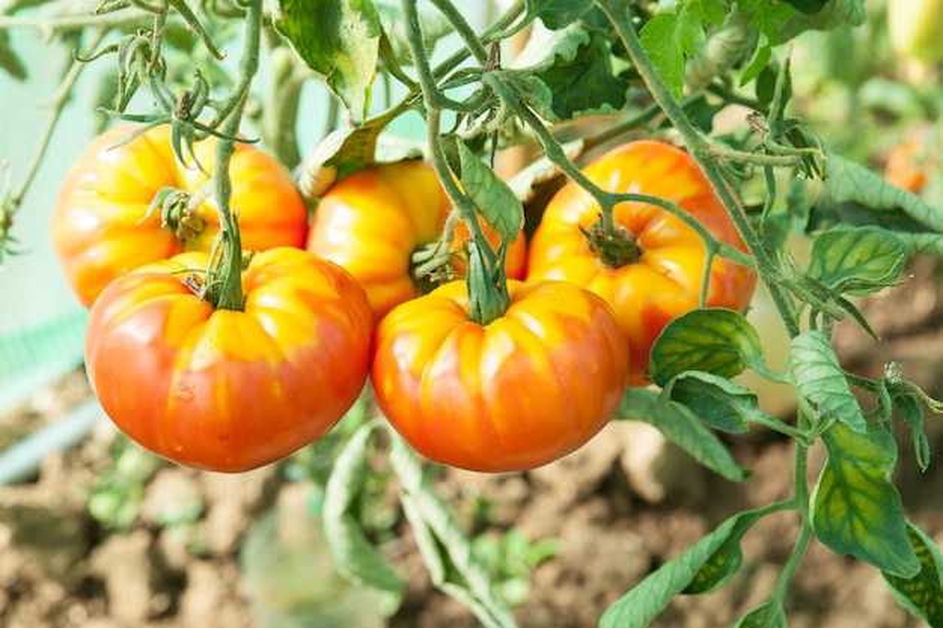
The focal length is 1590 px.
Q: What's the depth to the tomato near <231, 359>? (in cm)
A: 48 cm
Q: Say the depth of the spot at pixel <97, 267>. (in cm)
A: 54 cm
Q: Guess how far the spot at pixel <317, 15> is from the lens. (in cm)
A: 46 cm
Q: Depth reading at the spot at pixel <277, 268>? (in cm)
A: 50 cm
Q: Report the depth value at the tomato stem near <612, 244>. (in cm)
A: 54 cm
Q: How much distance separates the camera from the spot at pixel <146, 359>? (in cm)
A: 48 cm
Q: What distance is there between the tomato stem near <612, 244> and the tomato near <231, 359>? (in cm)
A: 14 cm
